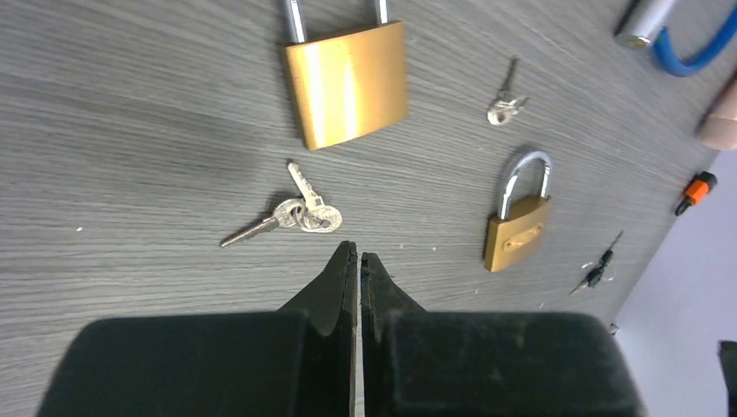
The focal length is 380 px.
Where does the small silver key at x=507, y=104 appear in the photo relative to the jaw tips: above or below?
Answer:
above
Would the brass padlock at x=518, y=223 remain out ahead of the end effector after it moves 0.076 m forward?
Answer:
yep
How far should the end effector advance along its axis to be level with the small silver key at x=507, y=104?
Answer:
roughly 131 mm
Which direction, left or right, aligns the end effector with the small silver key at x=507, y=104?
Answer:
right
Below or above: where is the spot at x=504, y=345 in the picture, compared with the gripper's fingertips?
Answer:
below
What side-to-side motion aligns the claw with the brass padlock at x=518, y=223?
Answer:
right 123 mm
